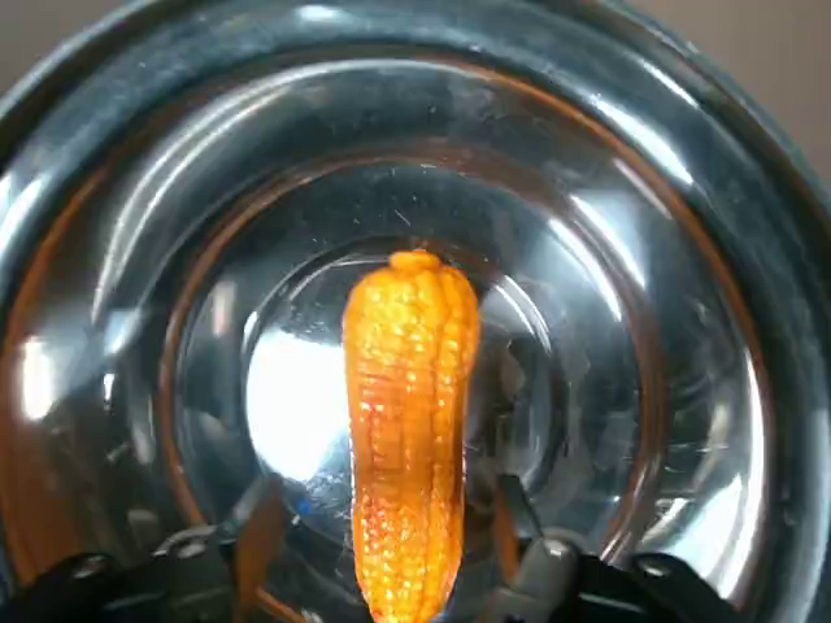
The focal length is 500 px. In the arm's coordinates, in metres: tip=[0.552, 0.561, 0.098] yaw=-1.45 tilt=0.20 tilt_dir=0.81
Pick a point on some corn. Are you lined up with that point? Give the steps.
Corn: at (409, 428)
Going straight down, the gripper lands at: (389, 489)
Error right in the picture ≈ 0.007 m
Error up in the picture ≈ 0.020 m
Picture right, in the arm's axes = (cos(yaw), sin(yaw)) = (cos(-1.45), sin(-1.45)) = (0.121, -0.993)
Picture up, in the arm's axes = (-sin(yaw), cos(yaw)) = (0.993, 0.121)
Move = error right × picture right + error up × picture up = 0.007 × (0.121, -0.993) + 0.020 × (0.993, 0.121) = (0.021, -0.005) m
New position = tip + move = (0.552, 0.561) + (0.021, -0.005) = (0.573, 0.556) m
Length of the move = √(0.021² + (-0.005)²) = 0.022 m
Lined up (within 0.02 m)? 0.022 ≥ 0.02, so no
